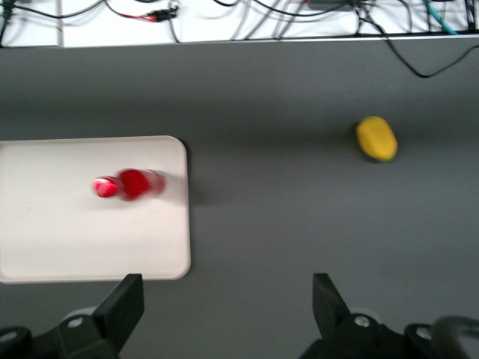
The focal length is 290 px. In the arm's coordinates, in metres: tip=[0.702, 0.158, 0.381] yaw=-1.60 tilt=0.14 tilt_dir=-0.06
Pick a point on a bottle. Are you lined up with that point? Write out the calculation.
Bottle: pixel (130, 183)
Where the gripper would land: (238, 210)
Gap right in the image ~ -0.150 m
Gap up in the image ~ 0.054 m
Image right, in the arm's axes = (cos(yaw), sin(yaw)) = (cos(-1.60), sin(-1.60)) = (-0.029, -1.000)
Image up, in the arm's axes = (-sin(yaw), cos(yaw)) = (1.000, -0.029)
Move = gap right * image right + gap up * image up = -0.150 * (-0.029, -1.000) + 0.054 * (1.000, -0.029) = (0.058, 0.148) m
Target = tip + move = (0.702, 0.158) + (0.058, 0.148) = (0.760, 0.306) m
Distance to move = sqrt(0.058**2 + 0.148**2) = 0.159 m
Lined up (within 0.02 m)? 0.159 >= 0.02, so no
